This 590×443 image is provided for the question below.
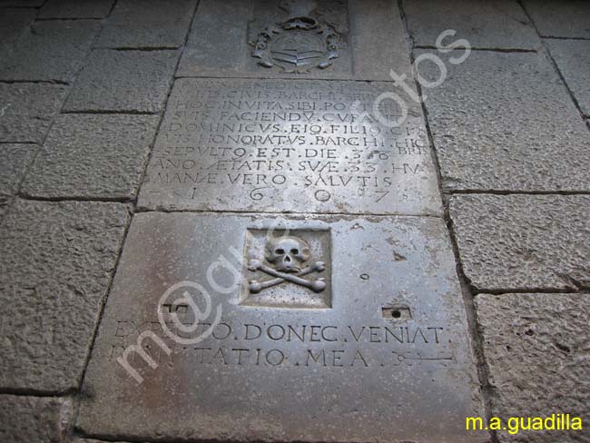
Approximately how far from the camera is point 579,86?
2623mm

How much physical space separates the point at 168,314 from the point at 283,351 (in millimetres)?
467

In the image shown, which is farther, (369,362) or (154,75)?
(154,75)

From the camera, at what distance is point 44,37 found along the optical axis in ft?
9.82

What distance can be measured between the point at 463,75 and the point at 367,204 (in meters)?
1.31

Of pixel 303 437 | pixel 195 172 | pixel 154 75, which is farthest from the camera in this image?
pixel 154 75

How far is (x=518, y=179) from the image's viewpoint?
2100 mm

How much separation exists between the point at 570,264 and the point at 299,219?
115 centimetres

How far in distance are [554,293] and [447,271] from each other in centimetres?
41

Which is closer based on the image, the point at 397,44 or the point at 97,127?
the point at 97,127

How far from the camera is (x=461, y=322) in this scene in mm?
1618

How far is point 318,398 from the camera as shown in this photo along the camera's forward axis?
1.44 m

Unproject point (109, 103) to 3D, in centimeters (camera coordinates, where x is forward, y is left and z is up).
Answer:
(247, 108, 68)

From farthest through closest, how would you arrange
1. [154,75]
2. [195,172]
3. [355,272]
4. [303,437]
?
[154,75] → [195,172] → [355,272] → [303,437]

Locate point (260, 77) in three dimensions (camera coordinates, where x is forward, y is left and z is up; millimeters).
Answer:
(2658, 212, 897)

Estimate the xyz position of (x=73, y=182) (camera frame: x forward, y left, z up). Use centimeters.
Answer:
(207, 108, 19)

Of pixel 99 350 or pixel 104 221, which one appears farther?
pixel 104 221

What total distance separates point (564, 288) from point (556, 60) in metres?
1.84

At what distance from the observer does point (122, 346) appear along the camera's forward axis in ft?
5.09

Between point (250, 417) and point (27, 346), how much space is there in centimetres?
86

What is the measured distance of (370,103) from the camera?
8.09ft

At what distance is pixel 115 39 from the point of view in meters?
2.96

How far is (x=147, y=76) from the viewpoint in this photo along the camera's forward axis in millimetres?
2662
